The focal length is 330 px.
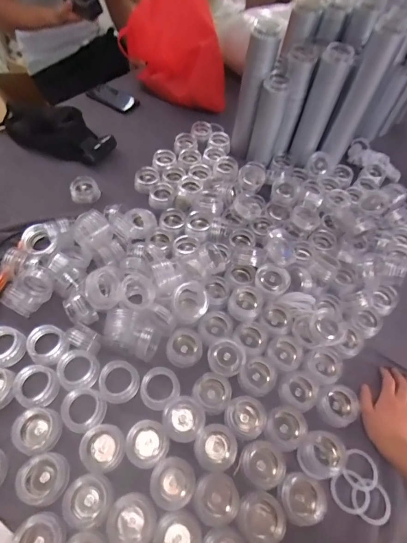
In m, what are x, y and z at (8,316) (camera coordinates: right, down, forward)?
(-0.354, 0.081, 0.596)

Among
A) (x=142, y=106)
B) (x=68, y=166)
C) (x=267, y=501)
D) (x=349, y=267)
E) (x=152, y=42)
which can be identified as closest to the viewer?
(x=267, y=501)

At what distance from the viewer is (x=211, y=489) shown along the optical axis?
46.7cm

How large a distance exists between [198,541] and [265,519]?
3.80 inches

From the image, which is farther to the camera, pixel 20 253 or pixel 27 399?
pixel 20 253

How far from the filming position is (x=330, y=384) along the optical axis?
553 millimetres

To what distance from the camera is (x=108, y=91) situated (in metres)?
1.089

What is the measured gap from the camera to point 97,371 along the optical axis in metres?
0.535

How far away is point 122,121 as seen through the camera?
99.4 centimetres

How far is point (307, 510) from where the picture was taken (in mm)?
465

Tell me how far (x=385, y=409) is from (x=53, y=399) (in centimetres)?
53.2

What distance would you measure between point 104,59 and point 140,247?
1118 millimetres

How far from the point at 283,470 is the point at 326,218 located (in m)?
0.527

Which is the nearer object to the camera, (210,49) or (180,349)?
(180,349)

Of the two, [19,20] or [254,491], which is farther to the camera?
[19,20]

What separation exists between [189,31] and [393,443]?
3.433 feet

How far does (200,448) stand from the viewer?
1.601 feet

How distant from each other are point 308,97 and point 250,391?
802 mm

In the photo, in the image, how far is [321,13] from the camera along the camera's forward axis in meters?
0.776

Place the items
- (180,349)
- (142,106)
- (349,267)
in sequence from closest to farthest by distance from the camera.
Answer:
(180,349) → (349,267) → (142,106)

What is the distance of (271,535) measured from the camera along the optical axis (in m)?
0.443

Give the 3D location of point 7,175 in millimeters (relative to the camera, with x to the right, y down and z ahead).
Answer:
(-463, -226, 771)

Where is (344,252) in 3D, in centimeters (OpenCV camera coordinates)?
(29.2, -4.0, 67.6)
